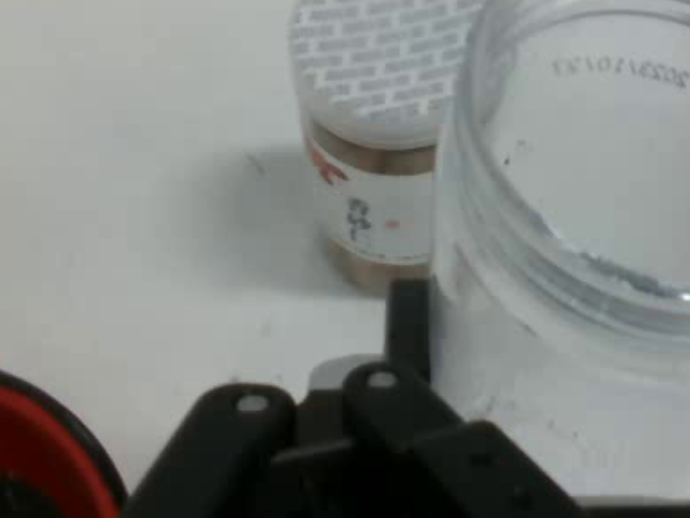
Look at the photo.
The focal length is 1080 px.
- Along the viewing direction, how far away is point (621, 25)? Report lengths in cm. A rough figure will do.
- Depth: 17 cm.
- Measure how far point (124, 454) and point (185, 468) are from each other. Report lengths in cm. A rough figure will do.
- They're about 27 cm apart.
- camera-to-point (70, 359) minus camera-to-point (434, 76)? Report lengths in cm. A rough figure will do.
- Point (70, 359) sits 9 cm further back.
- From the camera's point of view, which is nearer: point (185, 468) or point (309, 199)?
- The nearer one is point (185, 468).
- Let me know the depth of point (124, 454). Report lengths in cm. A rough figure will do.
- It's 39 cm away.
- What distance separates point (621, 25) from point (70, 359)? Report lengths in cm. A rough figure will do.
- I'd say 28 cm.
